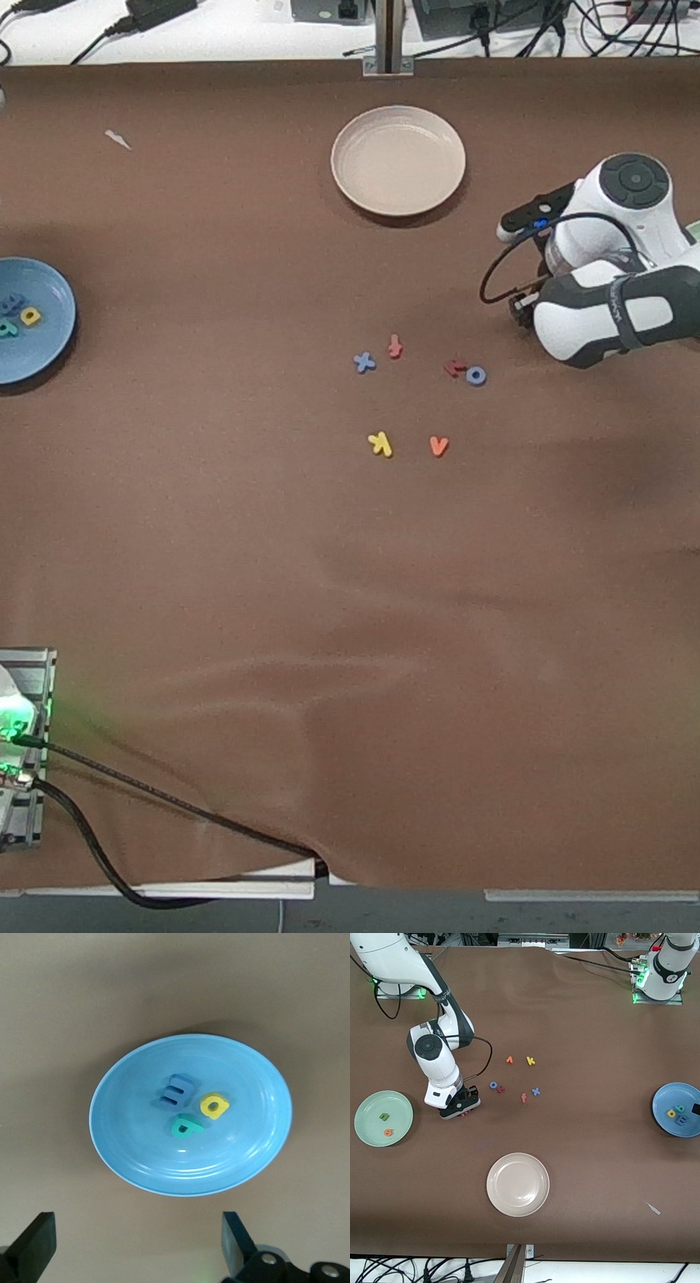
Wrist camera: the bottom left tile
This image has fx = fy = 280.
The left/right displacement of the blue plate at (264,1151) relative to the tool tip is 12 cm to the right.
Looking down the gripper's axis, the fingertips are behind the blue plate at (264,1151) by 14 cm.
